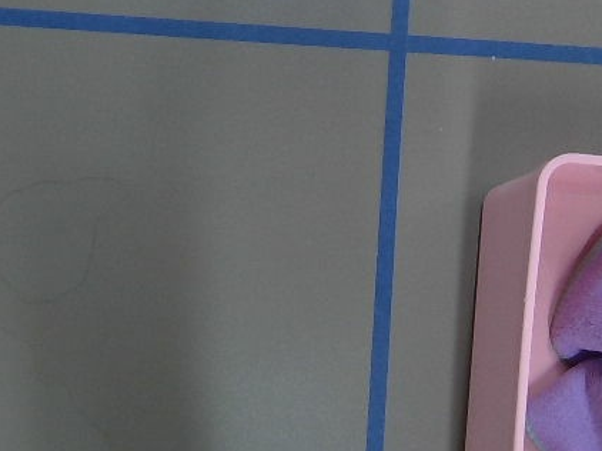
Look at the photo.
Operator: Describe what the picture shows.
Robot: A grey surface marked with crossing blue lines, with a pink container holding purple fabric-like items at the right edge.
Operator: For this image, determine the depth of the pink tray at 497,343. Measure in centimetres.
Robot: 33.5
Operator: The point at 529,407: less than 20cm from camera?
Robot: no
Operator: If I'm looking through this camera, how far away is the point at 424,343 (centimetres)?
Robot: 38.8
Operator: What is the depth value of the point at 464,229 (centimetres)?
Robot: 38.8
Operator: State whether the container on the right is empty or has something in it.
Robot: It has something in it.
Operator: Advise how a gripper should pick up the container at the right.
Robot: Grip it by its raised side wall and lift slowly, keeping it level so nothing spills out.
